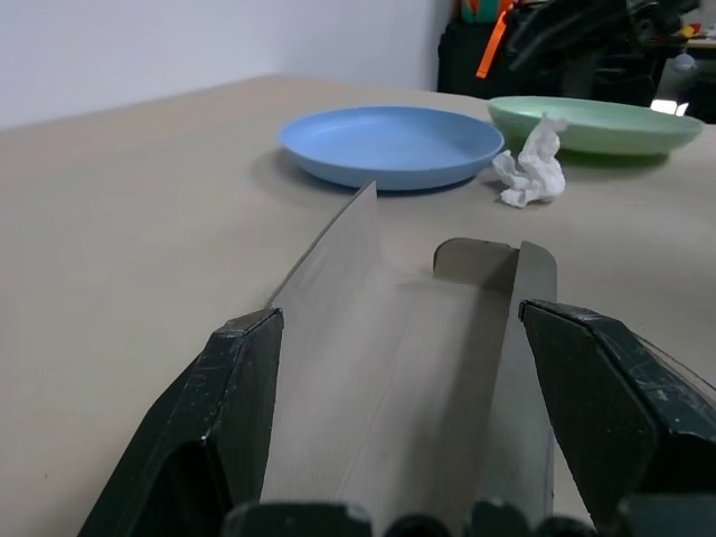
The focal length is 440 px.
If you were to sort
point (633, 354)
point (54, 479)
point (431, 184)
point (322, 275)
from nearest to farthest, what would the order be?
1. point (633, 354)
2. point (54, 479)
3. point (322, 275)
4. point (431, 184)

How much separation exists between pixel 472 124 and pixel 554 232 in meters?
0.16

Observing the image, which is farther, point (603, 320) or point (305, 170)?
point (305, 170)

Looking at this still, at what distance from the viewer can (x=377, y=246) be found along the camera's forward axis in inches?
8.89

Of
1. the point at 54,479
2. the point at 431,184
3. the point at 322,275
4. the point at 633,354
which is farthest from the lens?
the point at 431,184

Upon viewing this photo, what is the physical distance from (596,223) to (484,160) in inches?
3.50

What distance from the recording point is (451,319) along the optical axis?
0.642 feet

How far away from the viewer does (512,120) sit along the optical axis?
0.38 meters

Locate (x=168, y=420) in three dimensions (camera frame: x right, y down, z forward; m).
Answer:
(-0.027, 0.021, 0.062)

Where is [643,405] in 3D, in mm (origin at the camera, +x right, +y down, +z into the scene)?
(40, 19, 61)

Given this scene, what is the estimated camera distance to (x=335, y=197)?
31.8cm

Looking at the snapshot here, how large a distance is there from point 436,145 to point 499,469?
13.55 inches

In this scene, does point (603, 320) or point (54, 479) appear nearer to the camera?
point (603, 320)

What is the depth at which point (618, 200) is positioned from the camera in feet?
1.03

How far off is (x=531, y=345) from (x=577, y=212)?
234mm

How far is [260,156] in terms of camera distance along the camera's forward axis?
1.287ft

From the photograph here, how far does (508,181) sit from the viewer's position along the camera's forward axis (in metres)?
0.32

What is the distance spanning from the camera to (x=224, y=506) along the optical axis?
63 millimetres

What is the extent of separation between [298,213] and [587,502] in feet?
0.81

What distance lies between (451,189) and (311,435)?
0.755ft

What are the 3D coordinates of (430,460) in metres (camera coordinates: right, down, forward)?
(0.023, 0.060, 0.139)

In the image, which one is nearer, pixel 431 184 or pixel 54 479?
pixel 54 479

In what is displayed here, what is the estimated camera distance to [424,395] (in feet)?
0.53
